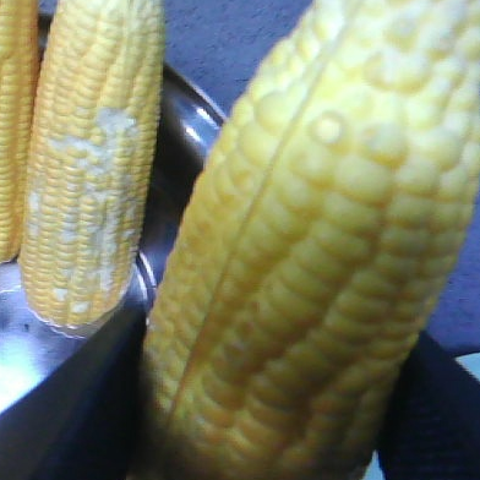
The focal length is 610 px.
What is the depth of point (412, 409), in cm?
9.2
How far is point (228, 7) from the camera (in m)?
0.45
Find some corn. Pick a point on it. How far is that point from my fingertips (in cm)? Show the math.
Where the fingertips would meet: pixel (264, 356), depth ≈ 12.0 cm
Corn: pixel (314, 257), depth ≈ 8.2 cm
Ahead = object depth - fingertip depth = 8.2 - 12.0 = -3.8 cm
Right of the fingertips ≈ 0.7 cm
Down from the fingertips ≈ -2.3 cm
Total distance = √(ahead² + right² + down²) = √((-3.8)² + 0.7² + (-2.3)²) = 4.5 cm
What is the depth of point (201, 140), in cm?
26.8
